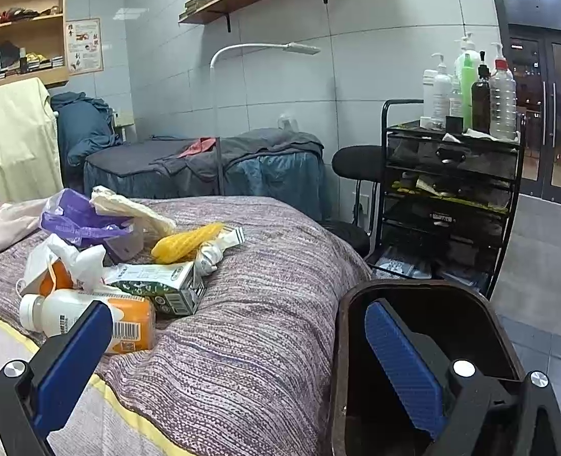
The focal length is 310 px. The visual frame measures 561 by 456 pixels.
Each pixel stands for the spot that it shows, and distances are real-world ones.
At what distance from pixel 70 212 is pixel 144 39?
8.781 ft

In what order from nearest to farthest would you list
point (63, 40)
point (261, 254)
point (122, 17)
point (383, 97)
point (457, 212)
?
point (261, 254) → point (457, 212) → point (383, 97) → point (63, 40) → point (122, 17)

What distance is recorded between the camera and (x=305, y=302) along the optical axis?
0.987 feet

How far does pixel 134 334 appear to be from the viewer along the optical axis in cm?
25.3

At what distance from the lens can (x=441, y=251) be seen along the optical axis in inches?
27.78

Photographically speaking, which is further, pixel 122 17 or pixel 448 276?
pixel 122 17

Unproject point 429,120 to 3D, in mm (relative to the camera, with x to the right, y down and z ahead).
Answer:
(373, -255, 678)

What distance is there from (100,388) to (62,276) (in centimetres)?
16.6

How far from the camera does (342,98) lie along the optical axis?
1262 mm

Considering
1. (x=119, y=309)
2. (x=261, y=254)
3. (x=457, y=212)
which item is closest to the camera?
(x=119, y=309)

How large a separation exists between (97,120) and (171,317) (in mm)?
2594

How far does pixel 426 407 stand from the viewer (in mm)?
70

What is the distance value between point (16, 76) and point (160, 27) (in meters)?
1.226

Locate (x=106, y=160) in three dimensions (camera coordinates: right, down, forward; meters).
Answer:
(-1.050, -0.410, 1.669)

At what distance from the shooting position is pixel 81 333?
83 mm

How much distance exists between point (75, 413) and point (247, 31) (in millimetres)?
1781

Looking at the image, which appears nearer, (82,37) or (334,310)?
(334,310)

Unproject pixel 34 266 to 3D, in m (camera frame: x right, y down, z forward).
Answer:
(-0.297, 0.051, 0.295)

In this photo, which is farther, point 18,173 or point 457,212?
point 18,173

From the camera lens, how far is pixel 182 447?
0.146 m

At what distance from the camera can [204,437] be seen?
15.5cm

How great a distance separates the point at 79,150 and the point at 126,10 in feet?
5.646

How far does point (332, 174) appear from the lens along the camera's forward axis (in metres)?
1.425
